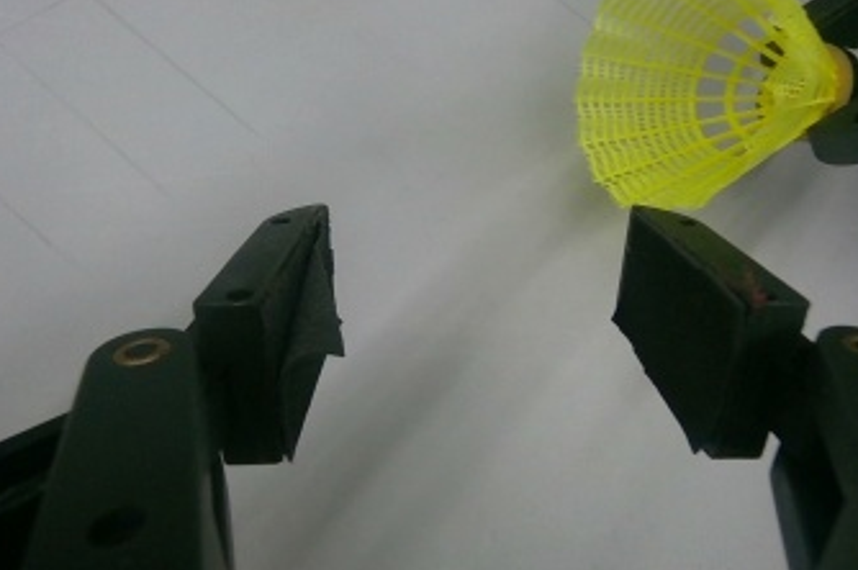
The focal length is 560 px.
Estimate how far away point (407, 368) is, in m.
0.153
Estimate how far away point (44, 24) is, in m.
0.167
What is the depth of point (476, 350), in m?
0.159
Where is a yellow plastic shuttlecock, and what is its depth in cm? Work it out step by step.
Location: (707, 83)
Edge pixels: (579, 91), (841, 91)
Size in the image = 841 - 579 = 262 px
True size ≈ 6.7 cm
Distance = focal length · true size / size in the image = 560 · 6.7 / 262 = 14.3 cm
